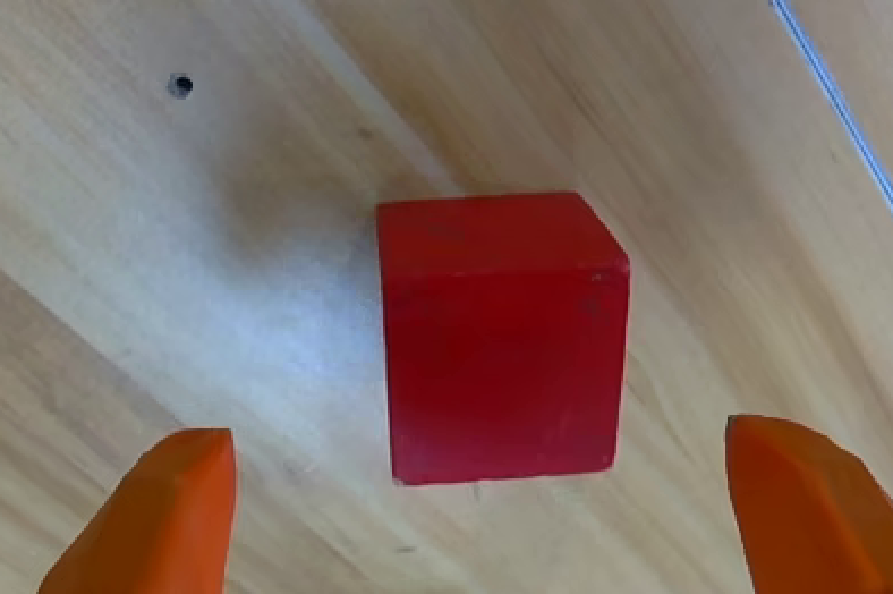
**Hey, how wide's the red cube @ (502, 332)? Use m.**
approx. 0.039 meters

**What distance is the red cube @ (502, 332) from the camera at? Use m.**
approx. 0.144 meters

